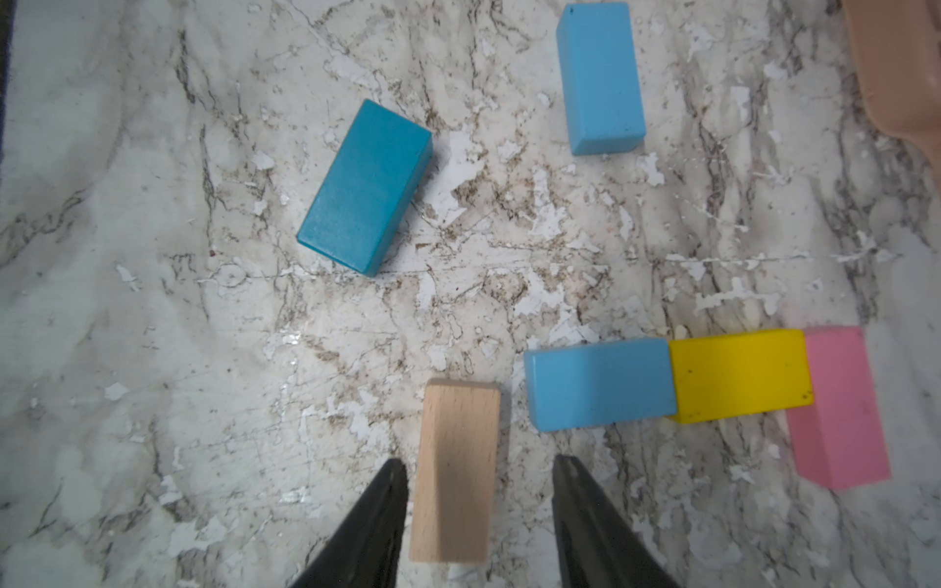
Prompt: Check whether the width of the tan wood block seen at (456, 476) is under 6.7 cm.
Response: yes

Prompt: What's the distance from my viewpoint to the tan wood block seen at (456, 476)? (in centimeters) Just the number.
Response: 12.4

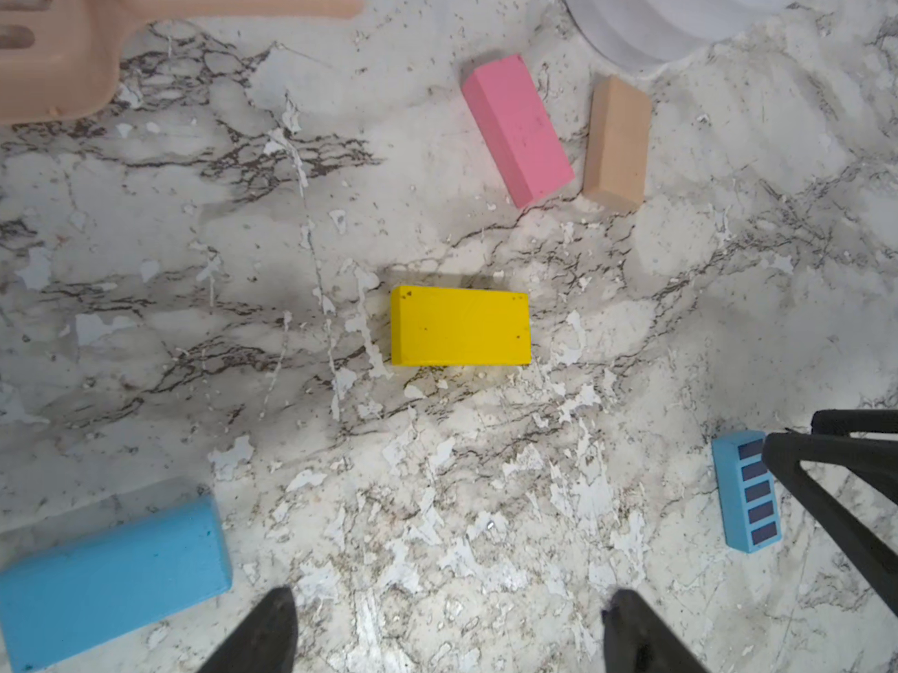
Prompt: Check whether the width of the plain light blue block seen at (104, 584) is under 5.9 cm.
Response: yes

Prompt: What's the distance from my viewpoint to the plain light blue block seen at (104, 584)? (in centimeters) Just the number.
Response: 14.2

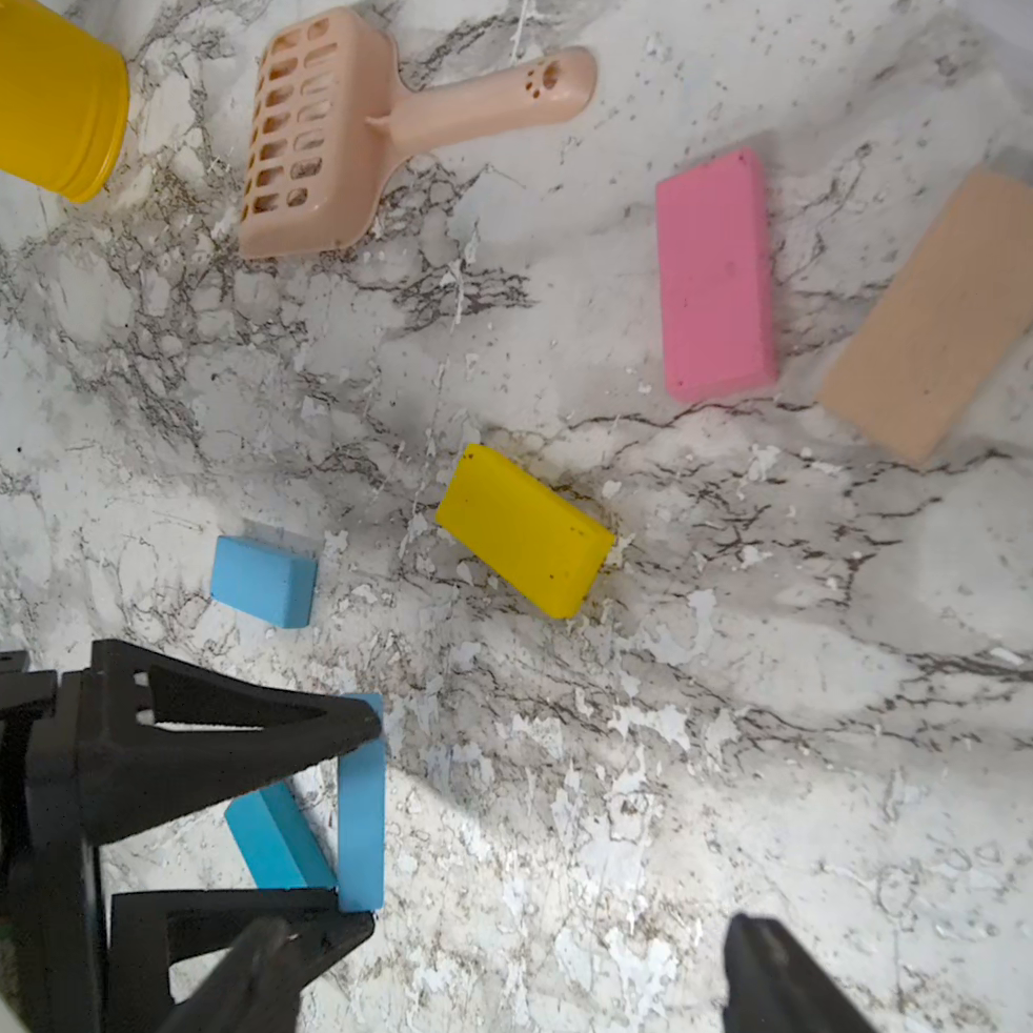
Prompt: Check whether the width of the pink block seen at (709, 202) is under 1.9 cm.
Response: no

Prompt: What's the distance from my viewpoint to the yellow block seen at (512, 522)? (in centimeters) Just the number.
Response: 23.8

